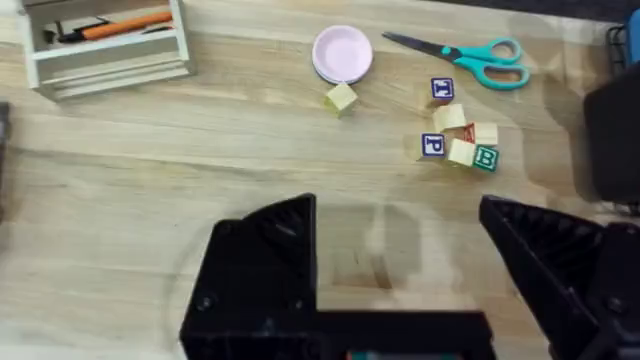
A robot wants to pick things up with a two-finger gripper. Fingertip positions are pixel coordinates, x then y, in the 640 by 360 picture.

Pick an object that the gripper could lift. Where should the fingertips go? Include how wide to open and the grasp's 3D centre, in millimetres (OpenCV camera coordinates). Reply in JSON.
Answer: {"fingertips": [[456, 176], [467, 121]], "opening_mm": 79, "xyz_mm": [194, -48, 489]}

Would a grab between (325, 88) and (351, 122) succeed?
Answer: Yes

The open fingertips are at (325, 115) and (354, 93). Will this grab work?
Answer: Yes

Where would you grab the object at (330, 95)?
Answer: [[309, 94], [369, 111]]

